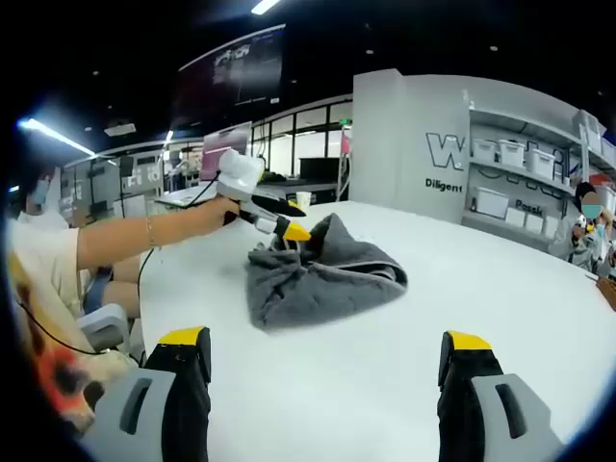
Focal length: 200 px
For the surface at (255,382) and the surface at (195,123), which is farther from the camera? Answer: I'd go with the surface at (195,123).
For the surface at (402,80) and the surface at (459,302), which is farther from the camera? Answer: I'd go with the surface at (402,80).
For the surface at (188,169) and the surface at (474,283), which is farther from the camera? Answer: I'd go with the surface at (188,169).
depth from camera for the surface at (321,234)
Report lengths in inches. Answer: 15.8 inches, roughly.
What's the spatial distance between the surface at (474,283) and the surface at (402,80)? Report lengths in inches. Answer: 117.1 inches or so.
